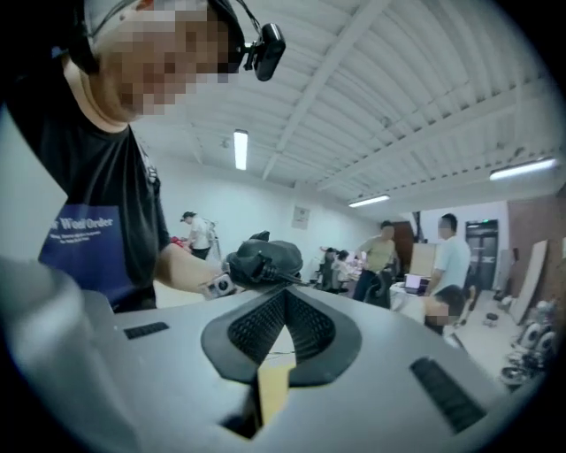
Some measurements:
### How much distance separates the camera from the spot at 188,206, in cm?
Looking through the camera, the spot at 188,206 is about 301.2 cm away.

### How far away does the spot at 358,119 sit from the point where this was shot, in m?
The z-distance from the camera to the spot at 358,119 is 1.332 m.

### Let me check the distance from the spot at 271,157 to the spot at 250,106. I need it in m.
The spot at 250,106 lies at a distance from the spot at 271,157 of about 1.179 m.

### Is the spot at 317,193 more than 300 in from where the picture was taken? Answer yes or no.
no

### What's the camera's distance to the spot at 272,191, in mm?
Measured from the camera, the spot at 272,191 is 3754 mm away.

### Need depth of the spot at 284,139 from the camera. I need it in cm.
The depth of the spot at 284,139 is 207.4 cm.

